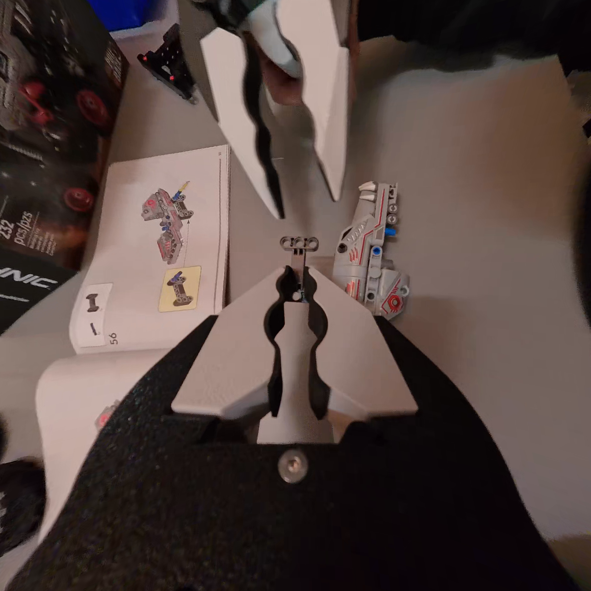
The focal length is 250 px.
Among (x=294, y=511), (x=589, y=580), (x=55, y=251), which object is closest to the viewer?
(x=294, y=511)

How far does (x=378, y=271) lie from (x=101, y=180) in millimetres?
286

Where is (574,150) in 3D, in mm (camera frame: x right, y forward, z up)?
(220, 196, 114)

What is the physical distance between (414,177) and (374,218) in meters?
0.068

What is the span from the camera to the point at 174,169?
0.244 metres

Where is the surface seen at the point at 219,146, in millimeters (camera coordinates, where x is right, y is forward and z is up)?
(-75, 244, 147)

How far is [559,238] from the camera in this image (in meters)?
0.181

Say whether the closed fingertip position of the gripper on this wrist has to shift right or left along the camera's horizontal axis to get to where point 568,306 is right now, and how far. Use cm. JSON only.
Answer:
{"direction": "right", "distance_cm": 18.6}

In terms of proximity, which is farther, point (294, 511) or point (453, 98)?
point (453, 98)

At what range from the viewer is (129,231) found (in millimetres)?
232

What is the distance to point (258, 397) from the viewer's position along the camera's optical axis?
0.068 meters

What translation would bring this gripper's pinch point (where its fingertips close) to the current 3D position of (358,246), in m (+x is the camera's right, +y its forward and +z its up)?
(0.045, 0.025, 0.021)

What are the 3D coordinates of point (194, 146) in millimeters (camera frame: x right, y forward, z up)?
(-102, 249, 150)

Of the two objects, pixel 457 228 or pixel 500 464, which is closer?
pixel 500 464

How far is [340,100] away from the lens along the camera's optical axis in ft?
0.395

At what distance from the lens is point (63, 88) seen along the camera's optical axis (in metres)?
0.217

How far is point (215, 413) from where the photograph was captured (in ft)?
0.208

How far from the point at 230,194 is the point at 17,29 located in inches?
7.30

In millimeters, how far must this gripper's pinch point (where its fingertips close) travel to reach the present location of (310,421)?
104

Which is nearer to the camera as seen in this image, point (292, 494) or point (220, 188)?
point (292, 494)

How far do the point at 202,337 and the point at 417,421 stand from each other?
0.227 ft

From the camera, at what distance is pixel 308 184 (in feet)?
0.724

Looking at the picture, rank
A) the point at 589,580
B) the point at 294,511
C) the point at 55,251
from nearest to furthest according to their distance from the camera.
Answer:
the point at 294,511, the point at 589,580, the point at 55,251

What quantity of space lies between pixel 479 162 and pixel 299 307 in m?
0.190

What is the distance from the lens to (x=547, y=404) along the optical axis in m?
0.157

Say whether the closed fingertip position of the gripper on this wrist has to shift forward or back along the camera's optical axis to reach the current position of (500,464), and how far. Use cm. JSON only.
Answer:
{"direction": "back", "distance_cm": 9.9}

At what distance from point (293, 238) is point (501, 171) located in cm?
18.5
